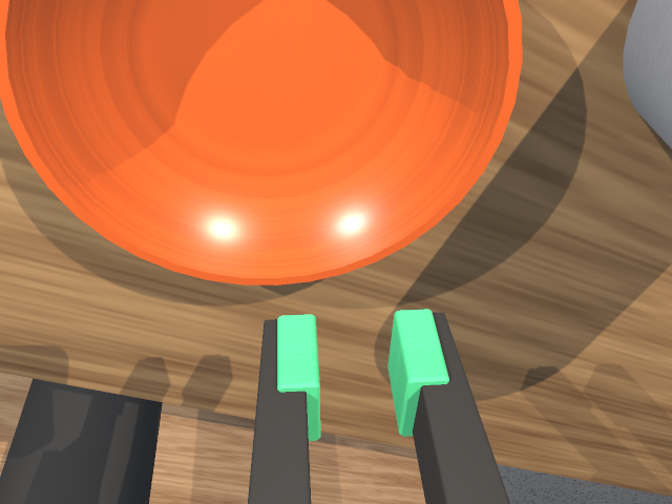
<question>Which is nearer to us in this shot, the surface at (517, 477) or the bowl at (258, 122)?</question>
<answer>bowl at (258, 122)</answer>
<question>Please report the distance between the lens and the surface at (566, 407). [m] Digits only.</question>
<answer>0.30</answer>
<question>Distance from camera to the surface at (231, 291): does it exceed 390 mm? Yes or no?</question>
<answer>no</answer>
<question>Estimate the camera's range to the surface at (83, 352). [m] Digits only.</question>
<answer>0.23</answer>
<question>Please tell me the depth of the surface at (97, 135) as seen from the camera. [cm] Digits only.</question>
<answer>15</answer>
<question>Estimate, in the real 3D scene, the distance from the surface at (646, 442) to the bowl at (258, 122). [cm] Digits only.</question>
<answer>30</answer>
